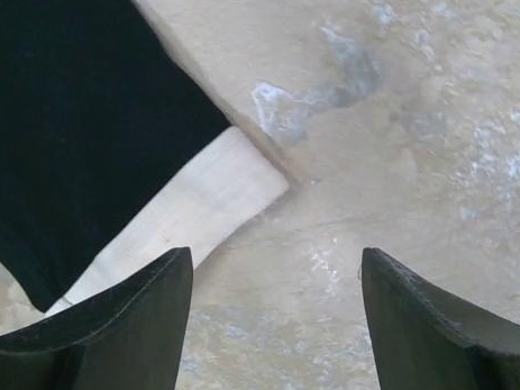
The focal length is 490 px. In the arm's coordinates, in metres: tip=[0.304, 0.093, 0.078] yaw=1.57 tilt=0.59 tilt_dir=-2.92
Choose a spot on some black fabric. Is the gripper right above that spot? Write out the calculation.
Black fabric: at (37, 115)
Where the gripper would land: (299, 193)
Gap right in the image ≈ -0.120 m
Gap up in the image ≈ 0.034 m
Image right, in the arm's axes = (cos(yaw), sin(yaw)) = (cos(1.57), sin(1.57)) = (0.001, 1.000)
Image up, in the arm's axes = (-sin(yaw), cos(yaw)) = (-1.000, 0.001)
Move = gap right × image right + gap up × image up = -0.120 × (0.001, 1.000) + 0.034 × (-1.000, 0.001) = (-0.034, -0.120) m
Target = tip + move = (0.304, 0.093) + (-0.034, -0.120) = (0.270, -0.027) m
Length of the move = √((-0.034)² + (-0.120)²) = 0.125 m
Lined up (within 0.02 m)? 0.125 ≥ 0.02, so no
